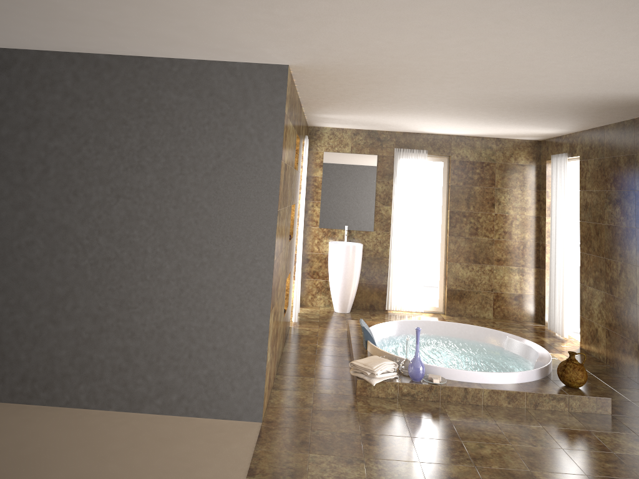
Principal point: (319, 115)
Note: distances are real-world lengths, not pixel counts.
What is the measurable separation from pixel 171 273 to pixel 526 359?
3.66 meters

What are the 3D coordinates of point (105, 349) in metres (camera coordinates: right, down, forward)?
(-1.49, 1.63, 3.76)

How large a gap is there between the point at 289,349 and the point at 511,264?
365 centimetres

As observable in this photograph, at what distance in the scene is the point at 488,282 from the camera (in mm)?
7458

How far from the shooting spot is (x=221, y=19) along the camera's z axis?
3006mm

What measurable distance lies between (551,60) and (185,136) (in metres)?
2.56

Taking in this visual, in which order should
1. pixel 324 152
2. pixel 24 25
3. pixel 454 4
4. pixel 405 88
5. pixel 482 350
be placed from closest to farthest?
pixel 454 4 → pixel 24 25 → pixel 405 88 → pixel 482 350 → pixel 324 152

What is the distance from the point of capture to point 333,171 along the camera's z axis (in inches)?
303

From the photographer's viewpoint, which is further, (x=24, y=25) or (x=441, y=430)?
(x=441, y=430)

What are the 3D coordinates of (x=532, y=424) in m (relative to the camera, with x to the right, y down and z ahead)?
(1.56, 2.26, 3.94)

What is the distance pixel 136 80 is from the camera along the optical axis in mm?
4018

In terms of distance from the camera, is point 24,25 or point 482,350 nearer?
point 24,25

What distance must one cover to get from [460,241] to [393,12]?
5572 millimetres

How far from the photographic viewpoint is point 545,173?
7495 mm

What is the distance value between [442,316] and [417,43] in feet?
17.4

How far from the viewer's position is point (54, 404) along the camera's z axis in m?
3.71

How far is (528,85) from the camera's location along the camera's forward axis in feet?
13.7

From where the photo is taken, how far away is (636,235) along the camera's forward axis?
520cm

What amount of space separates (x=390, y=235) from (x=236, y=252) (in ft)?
13.5

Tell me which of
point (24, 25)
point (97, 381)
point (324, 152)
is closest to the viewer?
point (24, 25)

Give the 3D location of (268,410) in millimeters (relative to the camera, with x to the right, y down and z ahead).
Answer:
(-371, 2122, 3883)

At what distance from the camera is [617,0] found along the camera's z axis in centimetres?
236

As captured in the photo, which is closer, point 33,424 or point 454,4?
point 454,4
